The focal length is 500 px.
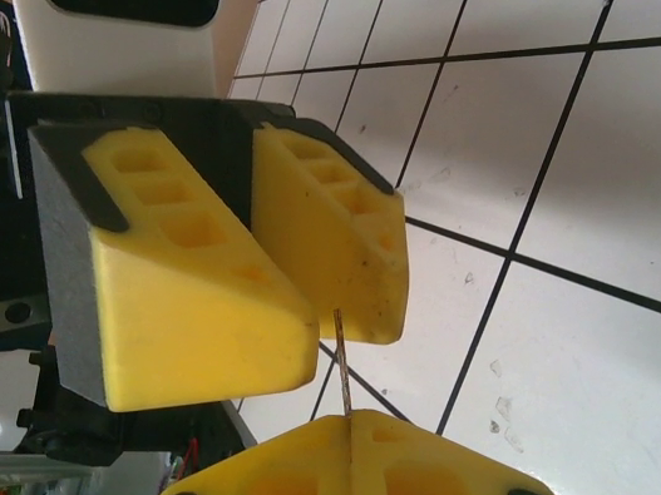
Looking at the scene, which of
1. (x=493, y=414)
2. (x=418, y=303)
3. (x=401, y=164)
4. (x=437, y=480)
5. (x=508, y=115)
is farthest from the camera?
(x=401, y=164)

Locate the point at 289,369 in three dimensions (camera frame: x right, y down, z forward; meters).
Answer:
(-0.007, 0.021, 0.084)

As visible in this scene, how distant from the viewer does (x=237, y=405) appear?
420mm

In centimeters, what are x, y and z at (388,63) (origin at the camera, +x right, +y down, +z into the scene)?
(4.1, -13.2, 35.5)

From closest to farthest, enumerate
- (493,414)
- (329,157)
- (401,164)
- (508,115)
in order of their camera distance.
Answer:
(329,157), (493,414), (508,115), (401,164)

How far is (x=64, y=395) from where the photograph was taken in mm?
386

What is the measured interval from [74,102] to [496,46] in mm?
227

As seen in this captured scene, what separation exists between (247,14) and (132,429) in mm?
517

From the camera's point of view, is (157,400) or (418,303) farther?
(418,303)

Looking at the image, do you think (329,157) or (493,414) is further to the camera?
(493,414)

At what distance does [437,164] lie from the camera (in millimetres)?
287

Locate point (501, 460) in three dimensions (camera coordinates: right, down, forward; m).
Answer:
(0.073, 0.091, 0.208)

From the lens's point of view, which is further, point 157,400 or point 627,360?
point 627,360

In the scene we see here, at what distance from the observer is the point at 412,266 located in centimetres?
28.4

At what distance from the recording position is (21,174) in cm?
11.3

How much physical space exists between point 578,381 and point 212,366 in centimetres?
16.1

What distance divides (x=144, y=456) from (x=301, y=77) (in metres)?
0.458

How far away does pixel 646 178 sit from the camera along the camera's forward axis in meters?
0.187

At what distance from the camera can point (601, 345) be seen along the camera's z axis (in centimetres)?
18.6

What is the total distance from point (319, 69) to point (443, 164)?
0.212 metres

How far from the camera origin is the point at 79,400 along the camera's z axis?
0.389 m

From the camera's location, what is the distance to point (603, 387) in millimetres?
181

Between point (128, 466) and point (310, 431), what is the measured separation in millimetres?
632
